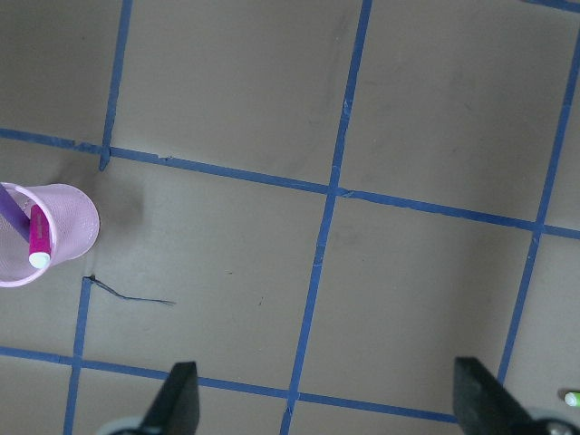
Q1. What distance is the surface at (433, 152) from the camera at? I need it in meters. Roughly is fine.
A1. 0.46 meters.

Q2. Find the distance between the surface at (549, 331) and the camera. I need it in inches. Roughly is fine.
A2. 19 inches.

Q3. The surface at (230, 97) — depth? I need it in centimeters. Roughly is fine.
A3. 45 centimeters.

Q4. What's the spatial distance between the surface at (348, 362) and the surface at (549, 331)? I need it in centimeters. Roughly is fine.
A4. 24 centimeters.

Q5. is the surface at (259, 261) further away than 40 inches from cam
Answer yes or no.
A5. No.

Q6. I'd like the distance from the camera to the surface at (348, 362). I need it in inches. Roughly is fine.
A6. 19 inches.

